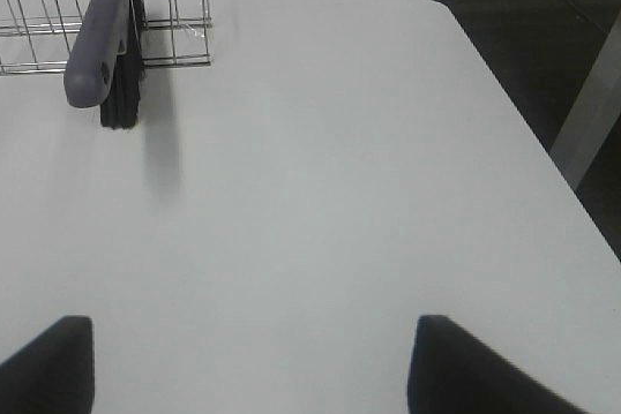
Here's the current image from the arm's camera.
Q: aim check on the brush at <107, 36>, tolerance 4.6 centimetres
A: No
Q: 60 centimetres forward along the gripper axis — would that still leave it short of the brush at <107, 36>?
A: No
